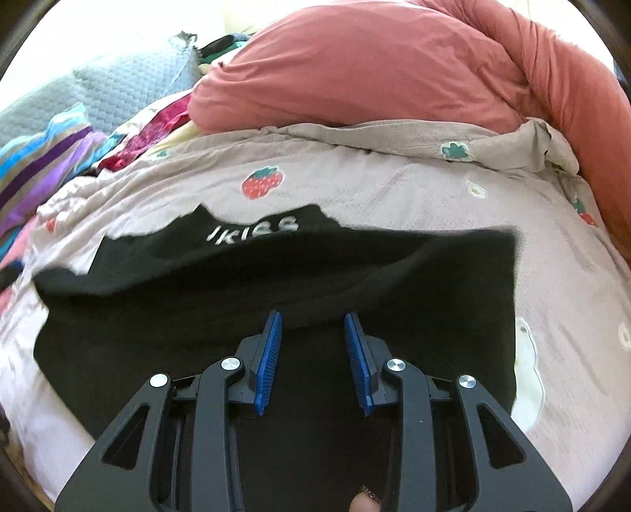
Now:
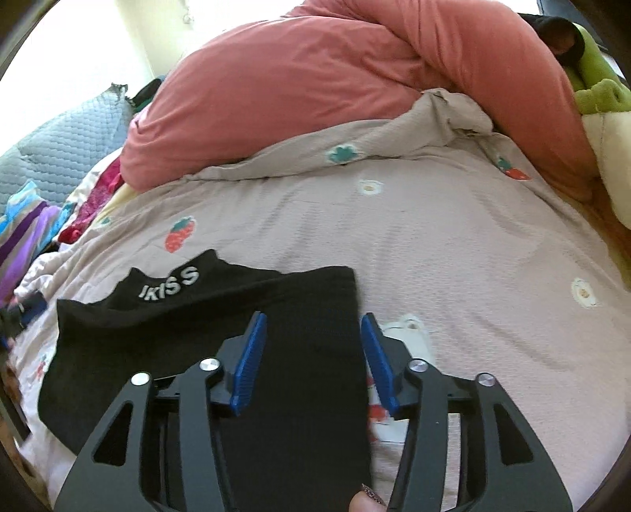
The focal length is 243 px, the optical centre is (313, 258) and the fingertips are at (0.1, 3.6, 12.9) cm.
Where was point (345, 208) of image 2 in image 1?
[457, 202]
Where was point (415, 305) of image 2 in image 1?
[524, 310]
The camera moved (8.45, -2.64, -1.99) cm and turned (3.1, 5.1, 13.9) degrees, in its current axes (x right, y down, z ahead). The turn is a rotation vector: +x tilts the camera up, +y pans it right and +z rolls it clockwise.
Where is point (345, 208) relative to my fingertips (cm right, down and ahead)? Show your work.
In image 1: (457, 202)
Lens distortion: too large to triangulate
Depth: about 26.5 cm
Right of the camera: about 3.6 cm
Down from the camera: about -5.7 cm
From the fingertips = (right, down, depth) - fingertips = (3.6, -5.7, 26.5) - (0.1, 3.6, 12.9) = (3.5, -9.3, 13.6) cm
If I closed now, would that point be between the fingertips? no
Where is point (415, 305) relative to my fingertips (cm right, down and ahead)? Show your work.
In image 1: (524, 310)
Lens distortion: too large to triangulate
Depth: about 16.8 cm
Right of the camera: about 7.6 cm
Down from the camera: about 3.5 cm
From the fingertips = (right, down, depth) - fingertips = (7.6, 3.5, 16.8) - (0.1, 3.6, 12.9) = (7.5, -0.1, 3.9) cm
If I closed now, would that point be between the fingertips? no
